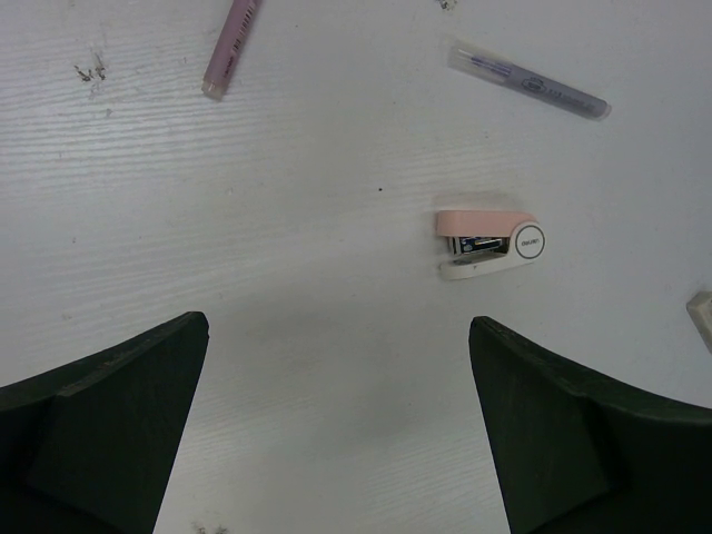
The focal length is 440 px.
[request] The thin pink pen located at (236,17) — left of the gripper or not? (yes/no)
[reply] yes
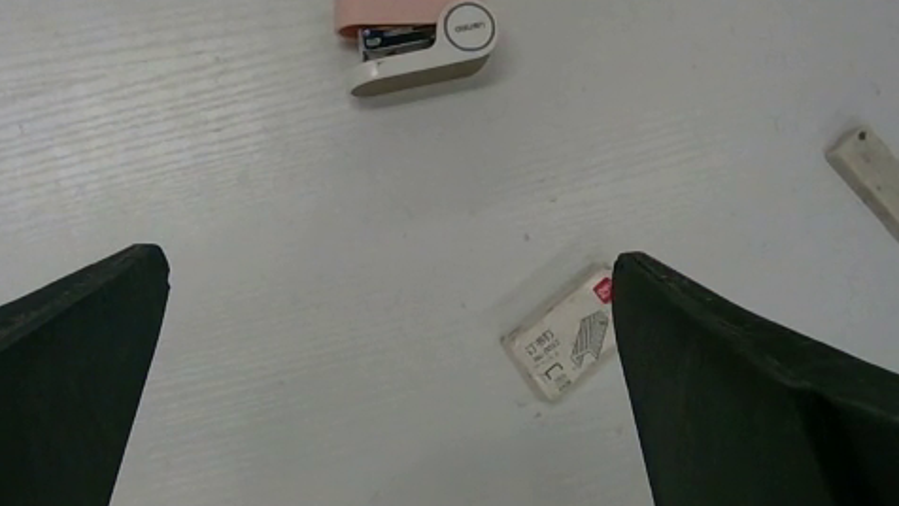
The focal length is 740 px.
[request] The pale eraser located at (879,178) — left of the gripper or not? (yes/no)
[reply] no
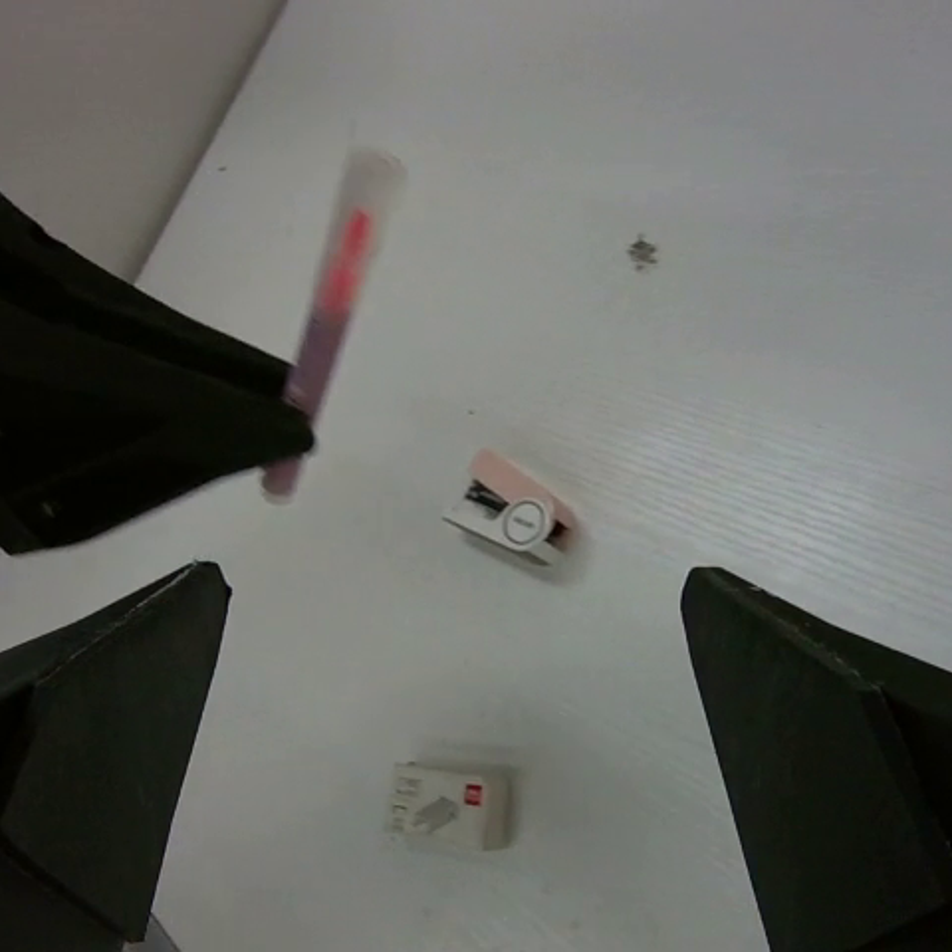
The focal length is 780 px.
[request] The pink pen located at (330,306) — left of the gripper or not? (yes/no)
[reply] yes
